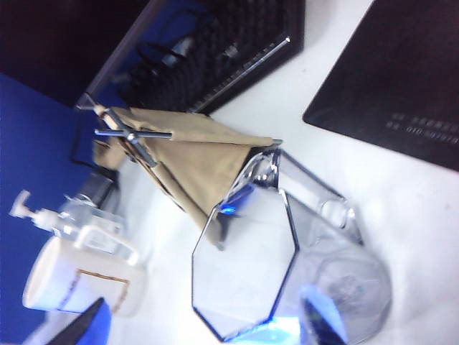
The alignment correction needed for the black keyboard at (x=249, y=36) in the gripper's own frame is 2 centimetres to the right and 1 centimetre up.
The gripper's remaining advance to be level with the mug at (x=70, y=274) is 19 centimetres.
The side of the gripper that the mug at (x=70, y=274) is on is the left.
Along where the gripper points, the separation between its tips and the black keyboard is 37 centimetres.
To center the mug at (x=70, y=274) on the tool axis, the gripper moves 18 centimetres to the left and 21 centimetres down.
